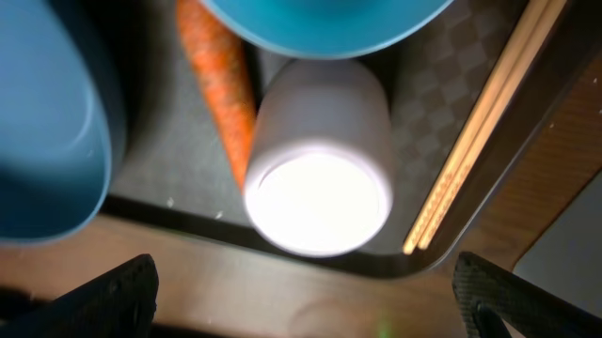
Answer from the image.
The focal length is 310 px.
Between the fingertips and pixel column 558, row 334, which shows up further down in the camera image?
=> Pixel column 558, row 334
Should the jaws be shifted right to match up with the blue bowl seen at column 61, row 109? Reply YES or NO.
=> NO
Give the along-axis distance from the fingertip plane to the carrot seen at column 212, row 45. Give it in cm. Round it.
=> Approximately 8 centimetres
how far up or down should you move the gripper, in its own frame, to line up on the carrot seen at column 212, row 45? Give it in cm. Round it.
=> Up by 6 centimetres
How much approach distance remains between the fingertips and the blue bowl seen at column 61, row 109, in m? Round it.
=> Approximately 0.12 metres
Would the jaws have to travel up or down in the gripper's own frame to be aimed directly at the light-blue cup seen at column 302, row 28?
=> Up
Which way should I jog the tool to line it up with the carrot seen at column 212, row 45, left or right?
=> Left
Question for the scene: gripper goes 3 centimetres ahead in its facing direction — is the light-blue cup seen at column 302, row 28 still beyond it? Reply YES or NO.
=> YES
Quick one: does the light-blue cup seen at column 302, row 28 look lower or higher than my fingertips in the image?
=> Higher
